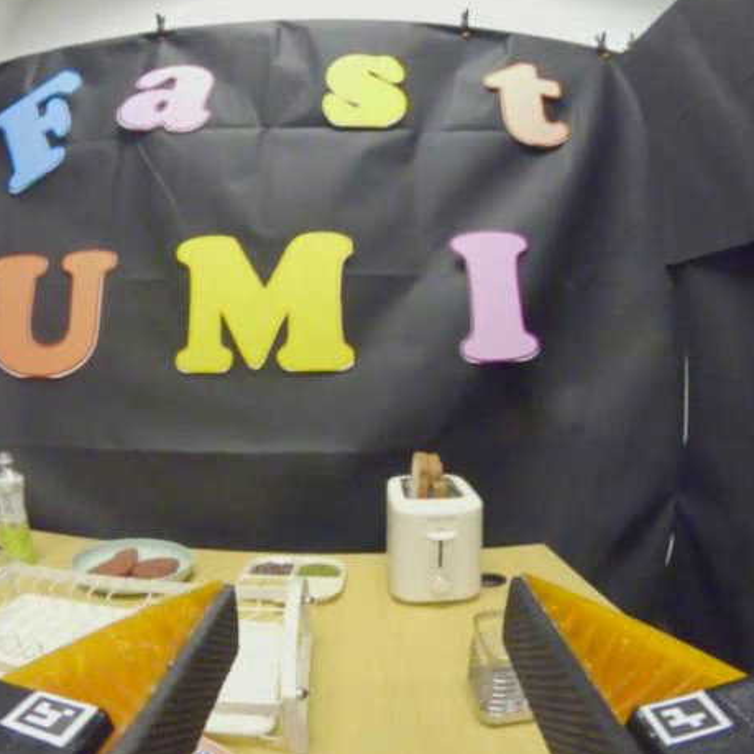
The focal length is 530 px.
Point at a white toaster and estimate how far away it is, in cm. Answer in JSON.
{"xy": [436, 537], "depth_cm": 64.8}
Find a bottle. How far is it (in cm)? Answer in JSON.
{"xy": [12, 506], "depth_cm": 66.4}
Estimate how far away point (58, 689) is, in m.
0.071
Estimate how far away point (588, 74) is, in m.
1.045
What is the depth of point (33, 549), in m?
0.759
